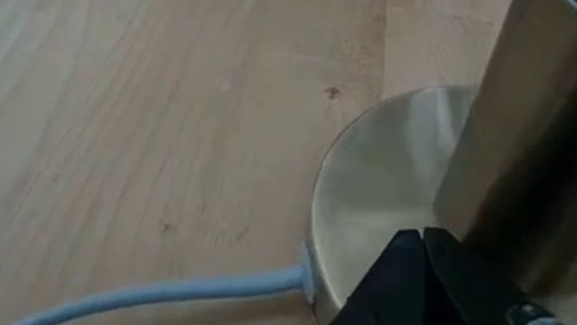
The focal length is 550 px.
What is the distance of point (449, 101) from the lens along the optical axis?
0.158 m

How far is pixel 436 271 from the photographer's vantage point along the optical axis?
0.267 ft

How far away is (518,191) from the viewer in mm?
103

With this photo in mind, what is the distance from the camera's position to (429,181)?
142 mm

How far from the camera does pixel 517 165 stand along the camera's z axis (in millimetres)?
101

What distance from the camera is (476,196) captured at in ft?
0.376

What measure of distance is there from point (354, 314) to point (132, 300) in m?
0.092

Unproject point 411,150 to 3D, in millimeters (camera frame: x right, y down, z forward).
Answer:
(34, -3, 147)

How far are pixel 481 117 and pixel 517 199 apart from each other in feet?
0.061

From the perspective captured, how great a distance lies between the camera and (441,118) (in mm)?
154

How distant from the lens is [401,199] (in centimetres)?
13.9

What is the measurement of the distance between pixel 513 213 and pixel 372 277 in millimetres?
43

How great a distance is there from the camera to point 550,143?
0.093 m

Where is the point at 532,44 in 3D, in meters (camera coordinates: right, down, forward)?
(0.042, -0.020, 0.089)

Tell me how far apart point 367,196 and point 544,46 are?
0.208ft

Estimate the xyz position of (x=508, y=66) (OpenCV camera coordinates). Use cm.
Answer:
(4.1, -1.8, 9.6)
